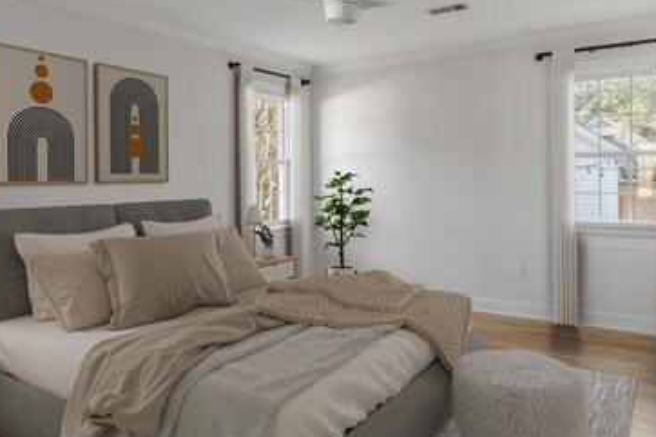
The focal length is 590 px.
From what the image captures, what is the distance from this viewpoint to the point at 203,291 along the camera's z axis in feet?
11.3

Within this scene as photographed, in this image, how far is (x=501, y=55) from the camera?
5.35 m

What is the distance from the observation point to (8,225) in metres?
3.47

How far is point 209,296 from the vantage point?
3.48 metres

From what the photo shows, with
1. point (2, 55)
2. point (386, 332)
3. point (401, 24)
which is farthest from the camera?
point (401, 24)

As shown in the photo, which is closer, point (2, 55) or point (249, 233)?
point (2, 55)

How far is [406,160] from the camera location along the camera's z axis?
6.00 m

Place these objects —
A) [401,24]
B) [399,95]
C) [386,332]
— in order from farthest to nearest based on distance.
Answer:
[399,95] → [401,24] → [386,332]

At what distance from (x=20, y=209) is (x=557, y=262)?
13.7ft

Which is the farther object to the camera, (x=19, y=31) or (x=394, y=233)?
(x=394, y=233)

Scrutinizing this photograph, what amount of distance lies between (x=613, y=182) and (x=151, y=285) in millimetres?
3938

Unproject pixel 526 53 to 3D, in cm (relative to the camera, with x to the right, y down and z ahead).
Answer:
(179, -150, 522)

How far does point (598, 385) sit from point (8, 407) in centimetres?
334

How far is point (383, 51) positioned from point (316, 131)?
127cm

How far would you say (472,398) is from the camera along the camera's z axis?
107 inches

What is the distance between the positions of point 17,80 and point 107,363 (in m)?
2.20

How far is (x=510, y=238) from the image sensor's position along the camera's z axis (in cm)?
547

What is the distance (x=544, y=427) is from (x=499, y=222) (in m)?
3.13

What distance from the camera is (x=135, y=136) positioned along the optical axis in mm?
4504

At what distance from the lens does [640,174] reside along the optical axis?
4955 millimetres

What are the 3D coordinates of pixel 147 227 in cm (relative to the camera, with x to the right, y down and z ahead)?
(-126, 6, 411)

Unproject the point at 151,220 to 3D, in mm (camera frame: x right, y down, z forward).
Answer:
(-1310, 6, 4376)

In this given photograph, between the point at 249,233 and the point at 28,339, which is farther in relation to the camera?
the point at 249,233
